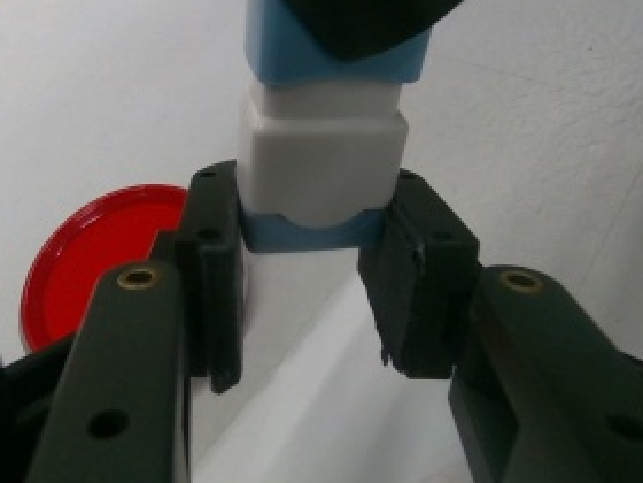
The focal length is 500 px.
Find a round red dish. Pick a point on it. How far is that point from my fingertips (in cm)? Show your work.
Where the fingertips would meet: pixel (290, 231), depth ≈ 10.8 cm
Round red dish: pixel (104, 235), depth ≈ 18.1 cm
Ahead = object depth - fingertip depth = 18.1 - 10.8 = 7.3 cm
Right of the fingertips ≈ -6.4 cm
Down from the fingertips ≈ -0.2 cm
Straight-line distance = sqrt(ahead^2 + right^2 + down^2) = sqrt(7.3^2 + (-6.4)^2 + (-0.2)^2) = 9.7 cm
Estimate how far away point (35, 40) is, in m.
0.294
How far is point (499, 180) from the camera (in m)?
0.173
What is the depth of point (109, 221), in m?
0.184
